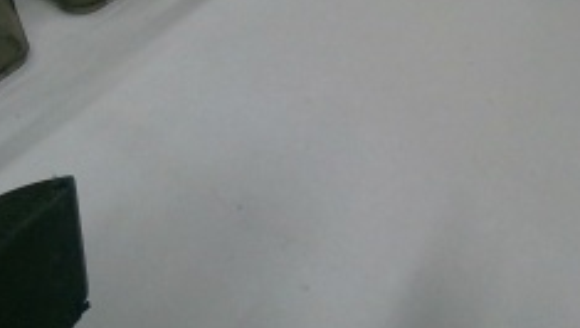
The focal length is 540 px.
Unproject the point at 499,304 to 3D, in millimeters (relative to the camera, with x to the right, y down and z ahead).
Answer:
(59, 40, 150)

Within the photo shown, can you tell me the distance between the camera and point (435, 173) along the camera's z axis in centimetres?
17.7

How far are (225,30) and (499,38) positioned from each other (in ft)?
0.382

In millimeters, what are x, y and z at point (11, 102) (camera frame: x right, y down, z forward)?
(-93, -21, 180)

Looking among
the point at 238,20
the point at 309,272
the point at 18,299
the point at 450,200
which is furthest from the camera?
the point at 238,20

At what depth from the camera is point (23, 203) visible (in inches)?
2.91

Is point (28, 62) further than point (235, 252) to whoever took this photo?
Yes

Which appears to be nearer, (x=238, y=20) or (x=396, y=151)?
(x=396, y=151)

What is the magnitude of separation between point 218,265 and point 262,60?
88 millimetres

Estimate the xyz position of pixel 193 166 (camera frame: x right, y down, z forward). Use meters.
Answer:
(-0.030, 0.001, 0.170)

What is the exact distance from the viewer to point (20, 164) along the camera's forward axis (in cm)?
16.5

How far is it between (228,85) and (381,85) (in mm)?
57

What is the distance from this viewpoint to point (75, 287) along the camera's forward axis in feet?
0.266

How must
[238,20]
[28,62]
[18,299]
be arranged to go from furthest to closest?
[238,20] → [28,62] → [18,299]

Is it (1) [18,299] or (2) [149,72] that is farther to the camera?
(2) [149,72]

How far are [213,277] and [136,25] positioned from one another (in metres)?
0.112

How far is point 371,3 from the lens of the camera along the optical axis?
234 mm

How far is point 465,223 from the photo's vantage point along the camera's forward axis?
166mm

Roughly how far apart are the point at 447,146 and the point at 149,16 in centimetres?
12.7

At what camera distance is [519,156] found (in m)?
0.186

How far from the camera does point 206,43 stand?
8.16 inches

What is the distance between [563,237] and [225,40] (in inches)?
5.45

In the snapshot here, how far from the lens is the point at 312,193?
0.168 metres
